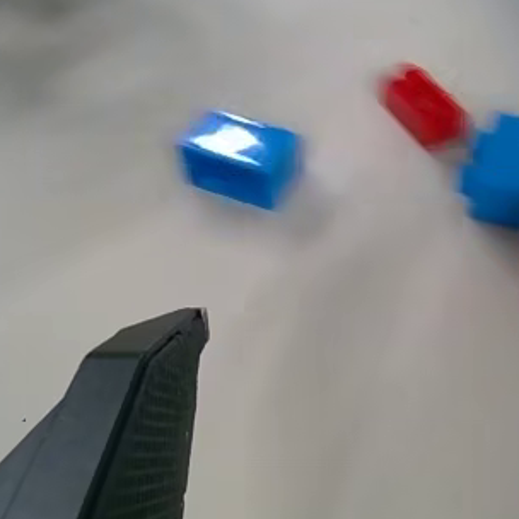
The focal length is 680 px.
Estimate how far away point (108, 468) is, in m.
0.064
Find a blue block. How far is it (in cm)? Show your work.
Pixel: (238, 157)
Edges: (177, 140), (297, 175)
Span in pixels = sqrt((297 - 177)**2 + (175 - 140)**2) = 125 px
Physical span ~ 3.8 cm
Depth = focal length * physical span / span in pixels = 680 * 3.8 / 125 = 20.7 cm
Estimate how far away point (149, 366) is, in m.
0.077
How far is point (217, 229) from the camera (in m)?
0.215
